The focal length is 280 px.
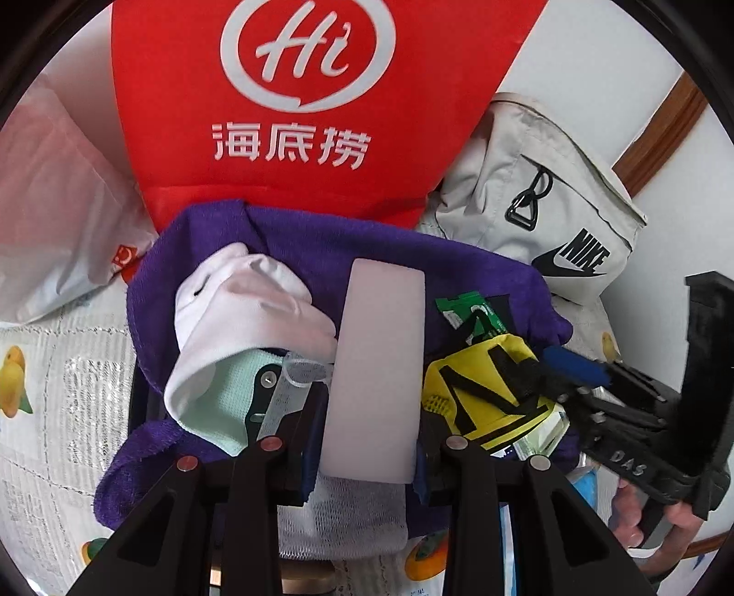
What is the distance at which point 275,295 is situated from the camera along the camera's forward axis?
0.430ft

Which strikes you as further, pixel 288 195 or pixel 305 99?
pixel 288 195

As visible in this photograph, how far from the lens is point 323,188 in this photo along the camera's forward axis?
17.6 cm

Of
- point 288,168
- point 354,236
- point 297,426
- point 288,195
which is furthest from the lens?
point 354,236

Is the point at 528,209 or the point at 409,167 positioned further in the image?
the point at 528,209

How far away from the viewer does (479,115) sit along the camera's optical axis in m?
0.130

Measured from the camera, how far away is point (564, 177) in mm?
188

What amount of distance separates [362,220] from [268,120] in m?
0.102

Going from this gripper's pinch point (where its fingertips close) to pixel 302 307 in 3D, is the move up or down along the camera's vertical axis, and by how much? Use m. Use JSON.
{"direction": "up", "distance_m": 0.040}

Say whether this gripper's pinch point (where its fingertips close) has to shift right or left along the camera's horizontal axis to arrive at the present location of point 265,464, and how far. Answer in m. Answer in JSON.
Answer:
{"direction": "left", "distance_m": 0.027}

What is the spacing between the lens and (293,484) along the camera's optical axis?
0.067 m

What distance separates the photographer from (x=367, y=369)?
98 mm

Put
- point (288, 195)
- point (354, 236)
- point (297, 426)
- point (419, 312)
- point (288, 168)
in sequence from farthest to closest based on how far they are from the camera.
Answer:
point (354, 236)
point (288, 195)
point (288, 168)
point (419, 312)
point (297, 426)

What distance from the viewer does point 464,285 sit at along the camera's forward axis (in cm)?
24.5

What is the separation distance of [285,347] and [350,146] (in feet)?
0.404

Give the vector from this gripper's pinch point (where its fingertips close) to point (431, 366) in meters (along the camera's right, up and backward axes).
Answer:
(0.047, 0.003, -0.054)

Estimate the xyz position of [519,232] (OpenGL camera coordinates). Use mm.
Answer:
(147, 80, -226)

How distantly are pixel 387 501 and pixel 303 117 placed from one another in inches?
8.24

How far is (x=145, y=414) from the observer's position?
110 millimetres

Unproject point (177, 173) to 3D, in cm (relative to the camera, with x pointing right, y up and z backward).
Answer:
(-12.3, 9.6, -14.0)

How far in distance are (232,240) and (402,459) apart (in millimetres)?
169

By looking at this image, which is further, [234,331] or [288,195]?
[288,195]

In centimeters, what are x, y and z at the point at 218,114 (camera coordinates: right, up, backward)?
(-7.9, 11.3, -11.0)

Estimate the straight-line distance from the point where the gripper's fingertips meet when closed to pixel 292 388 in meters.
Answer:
0.038

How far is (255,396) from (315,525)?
80 millimetres

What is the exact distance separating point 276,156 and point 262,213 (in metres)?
0.045

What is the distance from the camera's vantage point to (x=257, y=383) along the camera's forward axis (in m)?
0.153
